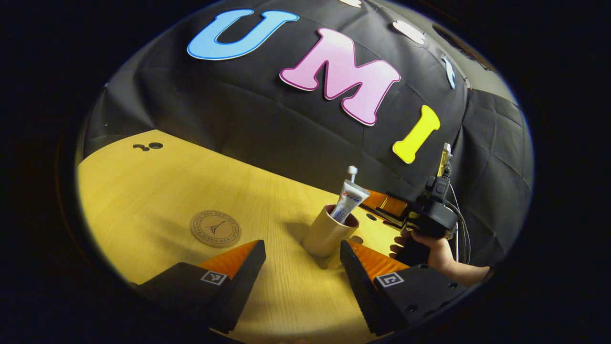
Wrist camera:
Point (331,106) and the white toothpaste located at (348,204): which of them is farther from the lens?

point (331,106)

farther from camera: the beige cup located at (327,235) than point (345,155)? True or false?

False.

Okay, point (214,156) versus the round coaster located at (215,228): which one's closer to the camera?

round coaster located at (215,228)

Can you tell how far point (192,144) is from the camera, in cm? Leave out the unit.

40.7

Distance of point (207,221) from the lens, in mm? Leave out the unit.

205

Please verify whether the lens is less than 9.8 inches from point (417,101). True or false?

False.

